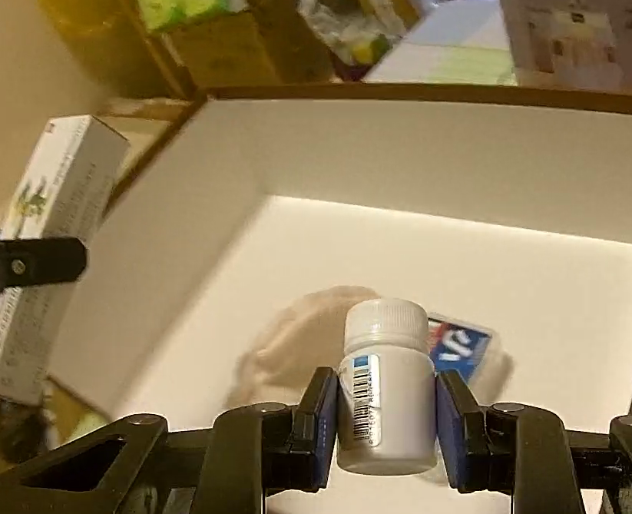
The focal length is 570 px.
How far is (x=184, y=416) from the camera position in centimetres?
37.1

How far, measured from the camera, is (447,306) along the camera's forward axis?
34.8 centimetres

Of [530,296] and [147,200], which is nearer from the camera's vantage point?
[530,296]

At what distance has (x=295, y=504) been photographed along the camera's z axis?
11.75 inches

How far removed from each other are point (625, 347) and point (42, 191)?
0.299 meters

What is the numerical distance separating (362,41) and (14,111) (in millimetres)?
1003

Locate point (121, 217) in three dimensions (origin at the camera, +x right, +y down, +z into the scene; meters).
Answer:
(-0.134, -0.026, 0.380)

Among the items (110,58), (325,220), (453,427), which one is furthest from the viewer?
(110,58)

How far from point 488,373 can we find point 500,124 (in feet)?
0.451

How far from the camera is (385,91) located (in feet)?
1.099

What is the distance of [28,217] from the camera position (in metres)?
0.215

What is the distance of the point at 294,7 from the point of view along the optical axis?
1127mm

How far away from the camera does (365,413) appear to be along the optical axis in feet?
0.405

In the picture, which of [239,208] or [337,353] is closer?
[337,353]

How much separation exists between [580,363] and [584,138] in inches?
4.85

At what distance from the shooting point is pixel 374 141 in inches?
14.59

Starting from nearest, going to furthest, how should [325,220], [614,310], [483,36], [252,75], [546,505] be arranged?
1. [546,505]
2. [614,310]
3. [325,220]
4. [483,36]
5. [252,75]

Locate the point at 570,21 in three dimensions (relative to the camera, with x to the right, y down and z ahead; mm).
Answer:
(177, -169, 356)

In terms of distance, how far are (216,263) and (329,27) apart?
0.759 metres

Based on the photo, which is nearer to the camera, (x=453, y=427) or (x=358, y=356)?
(x=453, y=427)

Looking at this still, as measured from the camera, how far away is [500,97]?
29.2 cm

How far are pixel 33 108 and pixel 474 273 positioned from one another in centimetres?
147.5

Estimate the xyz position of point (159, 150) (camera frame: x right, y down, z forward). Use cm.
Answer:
(-11.3, -7.5, 39.8)
